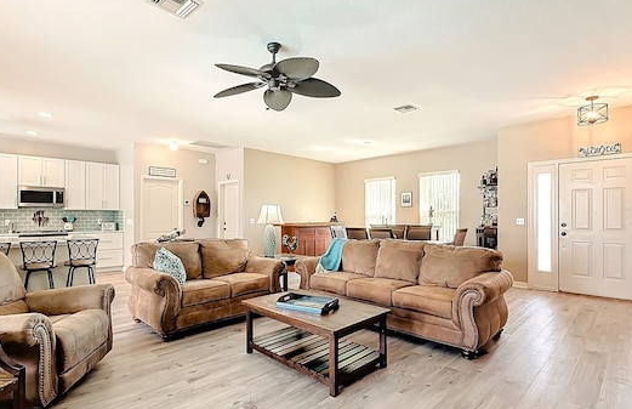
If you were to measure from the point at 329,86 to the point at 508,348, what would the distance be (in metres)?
2.92

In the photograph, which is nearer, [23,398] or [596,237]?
[23,398]

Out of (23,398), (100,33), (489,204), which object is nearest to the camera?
(23,398)

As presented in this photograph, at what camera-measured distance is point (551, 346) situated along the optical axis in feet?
11.3

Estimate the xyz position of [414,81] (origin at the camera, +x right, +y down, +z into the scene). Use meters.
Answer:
(1.12, -1.41, 4.20)

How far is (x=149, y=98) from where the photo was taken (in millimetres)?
4586

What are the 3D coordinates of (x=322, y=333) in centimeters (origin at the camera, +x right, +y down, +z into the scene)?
(4, 93, 256)

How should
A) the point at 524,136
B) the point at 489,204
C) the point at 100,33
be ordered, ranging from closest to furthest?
the point at 100,33 < the point at 524,136 < the point at 489,204

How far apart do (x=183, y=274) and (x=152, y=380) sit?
1.37 m

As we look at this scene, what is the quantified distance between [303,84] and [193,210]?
582 centimetres

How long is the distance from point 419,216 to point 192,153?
5579 millimetres

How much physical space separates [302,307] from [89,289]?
181 centimetres

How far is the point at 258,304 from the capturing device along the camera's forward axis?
318cm

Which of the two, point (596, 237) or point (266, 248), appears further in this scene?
point (266, 248)

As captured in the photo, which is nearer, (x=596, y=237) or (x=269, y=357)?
(x=269, y=357)

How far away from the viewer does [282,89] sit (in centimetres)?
326

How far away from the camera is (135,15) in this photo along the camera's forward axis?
2.67 m

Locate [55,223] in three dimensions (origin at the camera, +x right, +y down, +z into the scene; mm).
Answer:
(-5484, 409, 7158)

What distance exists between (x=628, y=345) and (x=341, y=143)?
543cm

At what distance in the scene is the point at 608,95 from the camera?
4787mm

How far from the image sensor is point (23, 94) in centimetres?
430

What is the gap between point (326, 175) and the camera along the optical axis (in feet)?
33.0

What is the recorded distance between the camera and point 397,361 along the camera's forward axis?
10.2 feet
